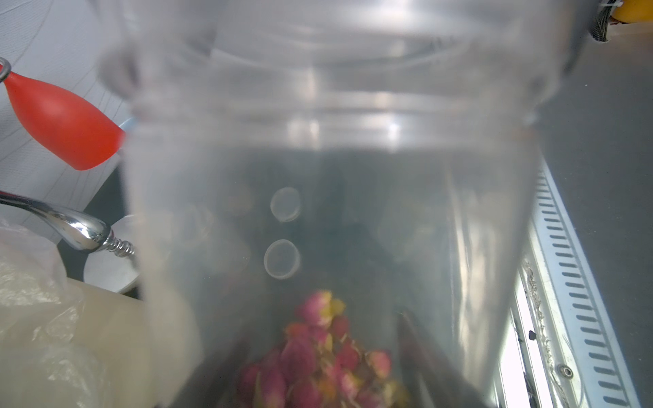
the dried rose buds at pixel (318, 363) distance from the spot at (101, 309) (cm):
17.2
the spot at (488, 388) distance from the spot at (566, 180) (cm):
28.5
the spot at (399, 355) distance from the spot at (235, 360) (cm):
8.0
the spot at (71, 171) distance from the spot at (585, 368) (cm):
85.4
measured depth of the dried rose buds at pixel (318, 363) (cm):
6.5
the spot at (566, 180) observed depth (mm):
323
